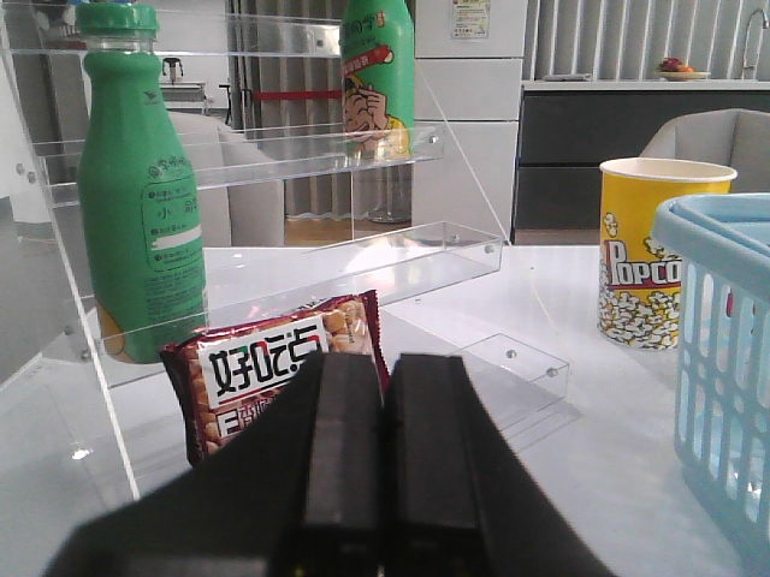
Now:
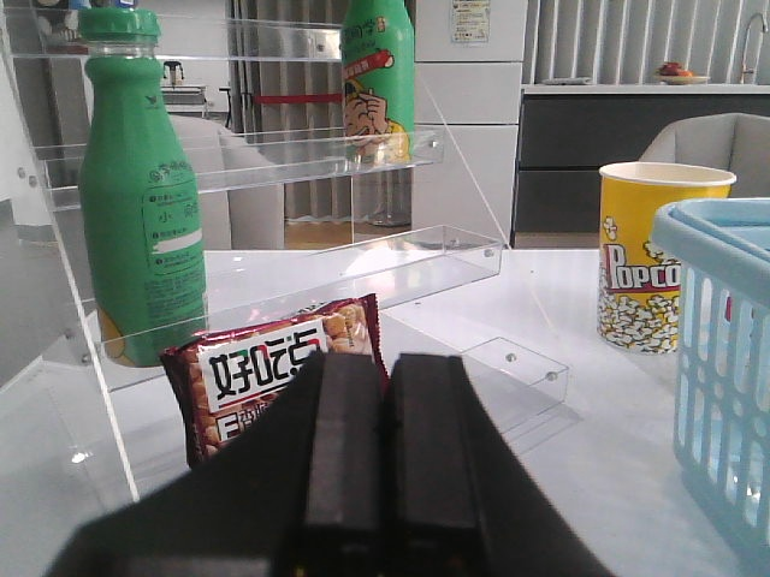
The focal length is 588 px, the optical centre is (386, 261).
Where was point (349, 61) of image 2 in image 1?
[348, 57]
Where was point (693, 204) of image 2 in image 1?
[694, 200]
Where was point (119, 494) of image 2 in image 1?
[120, 491]
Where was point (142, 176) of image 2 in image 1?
[141, 172]
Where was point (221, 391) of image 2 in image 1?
[222, 387]
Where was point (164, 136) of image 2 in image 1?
[163, 132]
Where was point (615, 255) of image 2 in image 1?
[615, 251]
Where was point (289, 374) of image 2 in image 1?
[289, 370]
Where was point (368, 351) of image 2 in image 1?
[368, 348]
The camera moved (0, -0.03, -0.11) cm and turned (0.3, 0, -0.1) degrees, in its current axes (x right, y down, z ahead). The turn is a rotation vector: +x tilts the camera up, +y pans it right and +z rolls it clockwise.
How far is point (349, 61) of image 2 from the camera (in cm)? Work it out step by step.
Same point in image 1: (348, 57)
Lens distortion: small
Without the rotation = (348, 57) rotated by (-0.3, 0, 0.1) degrees = (348, 60)
Disparity in x = 348 - 349 = -1 px, too small to triangulate
Depth ~ 52.3 cm
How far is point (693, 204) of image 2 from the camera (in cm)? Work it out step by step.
Same point in image 1: (694, 200)
Lens distortion: small
Without the rotation = (694, 200) rotated by (-0.3, 0, 0.1) degrees = (694, 204)
Disparity in x = 694 - 693 = 1 px, too small to triangulate
Depth ~ 39.8 cm
